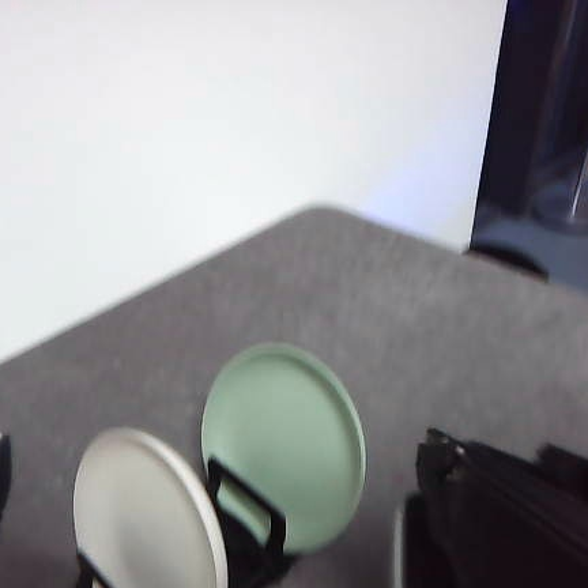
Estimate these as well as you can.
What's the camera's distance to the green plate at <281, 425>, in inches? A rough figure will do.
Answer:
Around 25 inches.
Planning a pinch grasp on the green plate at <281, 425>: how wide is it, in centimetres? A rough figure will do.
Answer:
Around 19 centimetres.
